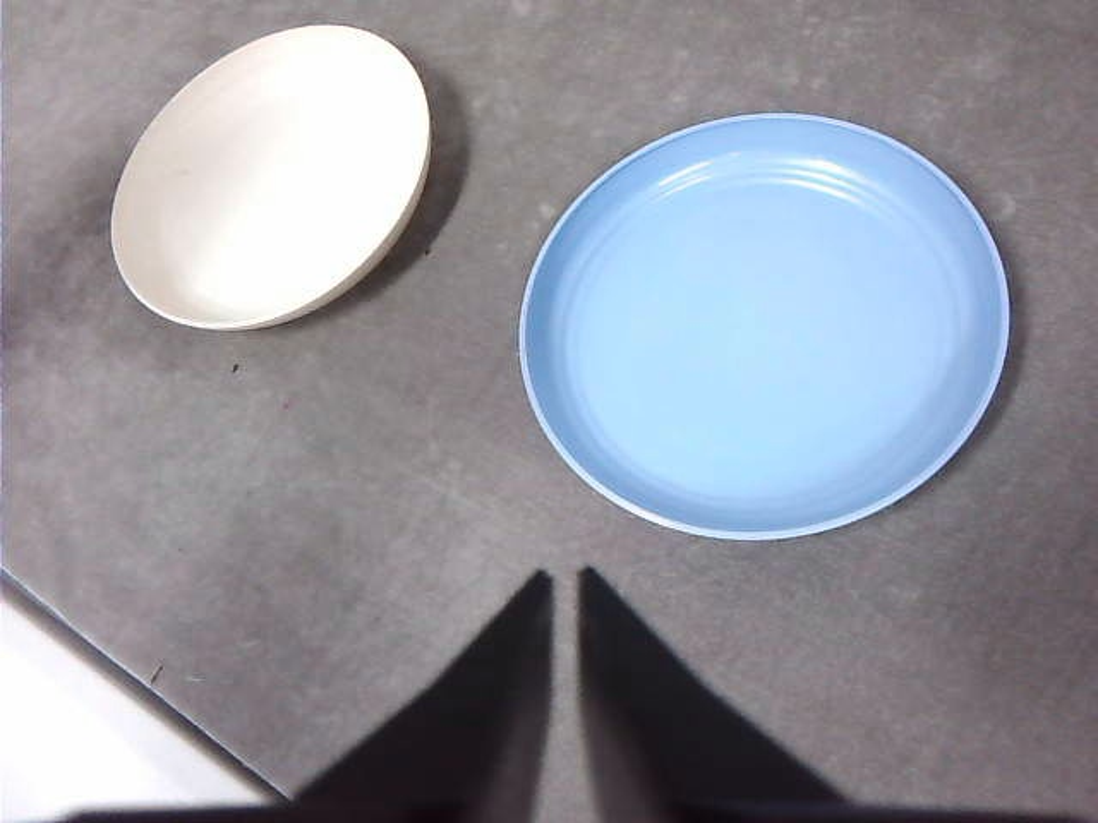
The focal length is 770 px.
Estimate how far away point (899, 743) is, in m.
0.280
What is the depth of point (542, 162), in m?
0.416
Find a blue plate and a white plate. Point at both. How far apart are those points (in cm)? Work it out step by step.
Blue plate: at (767, 324), depth ≈ 34.4 cm
White plate: at (271, 177), depth ≈ 46.1 cm
Difference in the image plane ≈ 28.2 cm
Depth difference = 46.1 - 34.4 = 11.7 cm
Total distance = sqrt(difference in the image plane^2 + depth difference^2) = sqrt(28.2^2 + 11.7^2) = 30.5 cm
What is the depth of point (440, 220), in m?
0.421
